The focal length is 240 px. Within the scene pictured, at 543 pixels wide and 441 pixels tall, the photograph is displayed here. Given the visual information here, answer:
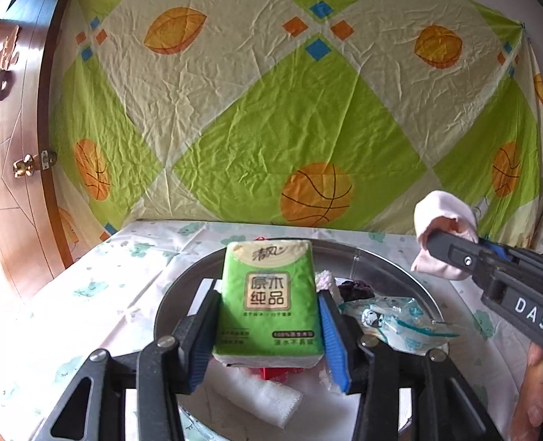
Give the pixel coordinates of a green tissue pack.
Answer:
[268,300]

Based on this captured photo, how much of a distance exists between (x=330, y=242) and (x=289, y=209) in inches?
7.59

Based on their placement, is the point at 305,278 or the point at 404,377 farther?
the point at 305,278

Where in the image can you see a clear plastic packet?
(390, 319)

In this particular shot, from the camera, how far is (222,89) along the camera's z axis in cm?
39.8

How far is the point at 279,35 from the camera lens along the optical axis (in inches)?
13.76

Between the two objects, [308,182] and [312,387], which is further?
[308,182]

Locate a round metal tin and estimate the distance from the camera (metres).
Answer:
(180,292), 0.211 metres

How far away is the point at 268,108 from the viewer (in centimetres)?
40.7

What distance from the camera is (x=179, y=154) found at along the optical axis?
1.484ft

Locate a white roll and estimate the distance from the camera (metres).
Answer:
[263,397], 0.136 metres

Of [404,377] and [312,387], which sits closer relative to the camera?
[404,377]

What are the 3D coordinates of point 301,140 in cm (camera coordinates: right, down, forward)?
(5.6, -14.9, 42.5)

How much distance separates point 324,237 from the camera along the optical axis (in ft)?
1.573

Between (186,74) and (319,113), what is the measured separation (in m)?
0.273

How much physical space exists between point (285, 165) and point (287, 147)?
37 millimetres

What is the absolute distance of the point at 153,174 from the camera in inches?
18.63

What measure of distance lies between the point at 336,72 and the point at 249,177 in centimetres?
26.9

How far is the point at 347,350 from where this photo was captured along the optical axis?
2.76 inches

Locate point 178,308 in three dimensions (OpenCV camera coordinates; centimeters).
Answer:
(-8.8, 8.2, 20.2)

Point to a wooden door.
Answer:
(13, 144)

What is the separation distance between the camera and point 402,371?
61 millimetres
